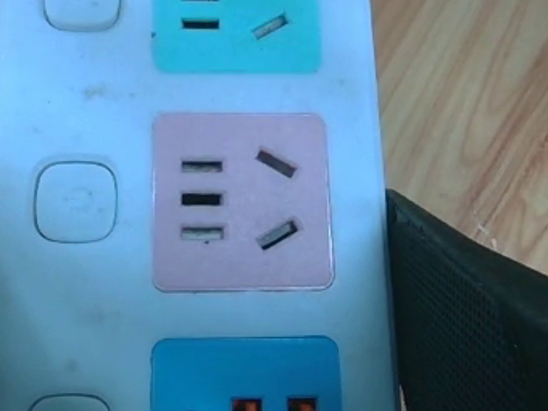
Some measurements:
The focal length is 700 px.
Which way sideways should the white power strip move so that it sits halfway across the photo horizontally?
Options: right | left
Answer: right
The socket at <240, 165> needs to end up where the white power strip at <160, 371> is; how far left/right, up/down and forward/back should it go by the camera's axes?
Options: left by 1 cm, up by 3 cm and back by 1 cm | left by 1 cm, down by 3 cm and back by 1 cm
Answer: left by 1 cm, down by 3 cm and back by 1 cm
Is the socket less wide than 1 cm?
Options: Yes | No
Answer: No
